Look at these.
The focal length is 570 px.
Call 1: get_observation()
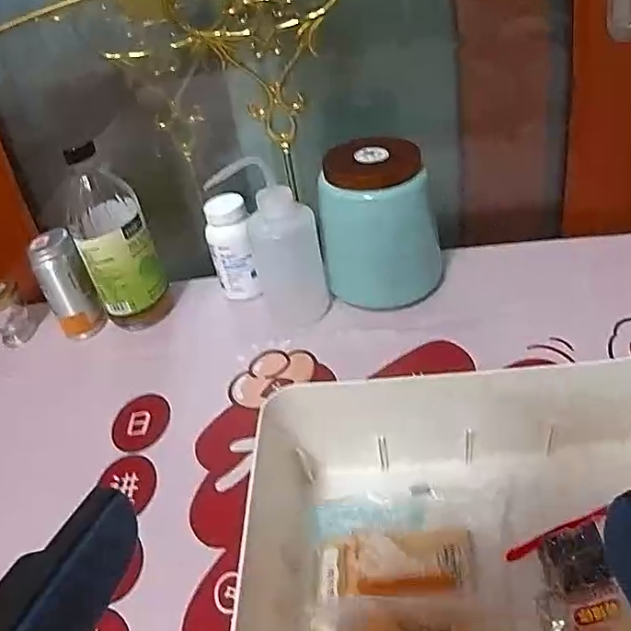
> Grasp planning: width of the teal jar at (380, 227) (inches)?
3.9 inches
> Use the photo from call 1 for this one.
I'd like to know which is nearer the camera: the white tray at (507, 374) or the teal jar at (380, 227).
the white tray
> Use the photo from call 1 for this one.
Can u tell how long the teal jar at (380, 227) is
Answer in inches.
6.2 inches
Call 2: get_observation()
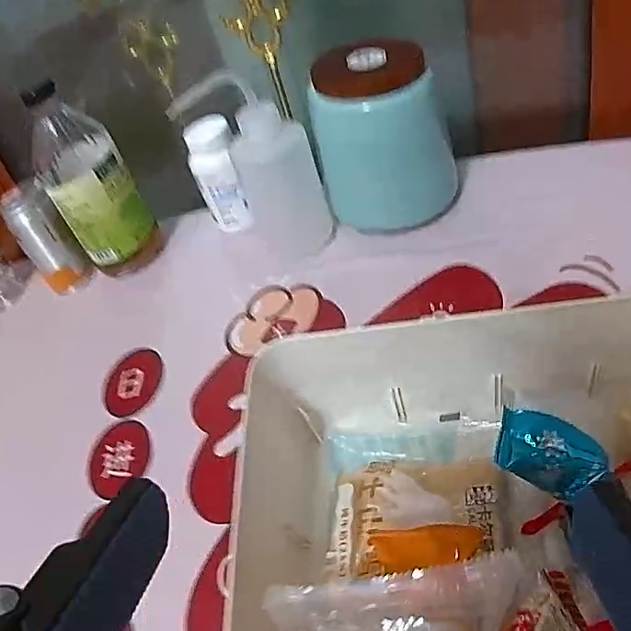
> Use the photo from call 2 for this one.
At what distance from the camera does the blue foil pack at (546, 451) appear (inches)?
10.0 inches
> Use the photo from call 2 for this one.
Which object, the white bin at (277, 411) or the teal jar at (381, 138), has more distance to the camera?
the teal jar
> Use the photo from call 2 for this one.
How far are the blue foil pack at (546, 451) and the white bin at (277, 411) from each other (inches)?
5.5 inches
